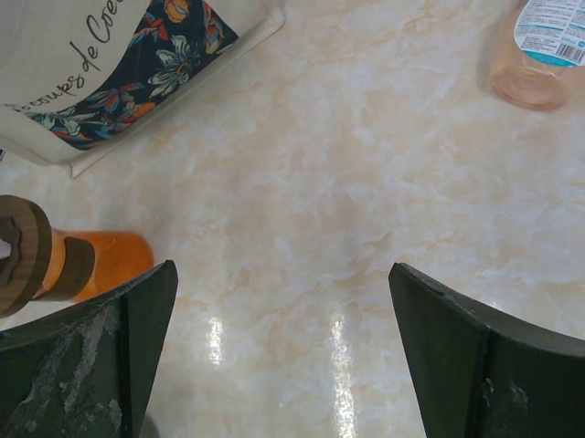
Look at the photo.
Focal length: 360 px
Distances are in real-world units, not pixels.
Prompt: Can you measure the point at <221, 127> to the point at <558, 297>? Tell me briefly.
Response: 36.1 cm

Prompt: whats closer to the camera the point at <558, 297> or the point at <86, 268>
Answer in a sentence.
Response: That's the point at <558, 297>.

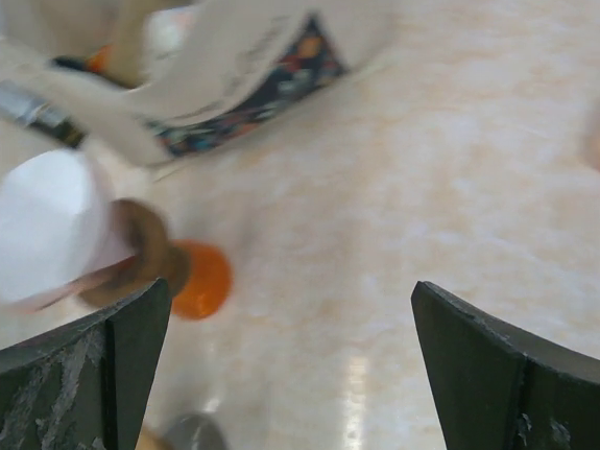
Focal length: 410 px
Prompt: Can you measure the point at <404, 408> to the point at <143, 413>? Tell me briefly.
Response: 30.8 cm

Prompt: whats closer to the camera the point at <368, 435> or the point at <434, 60>
Answer in a sentence.
Response: That's the point at <368, 435>.

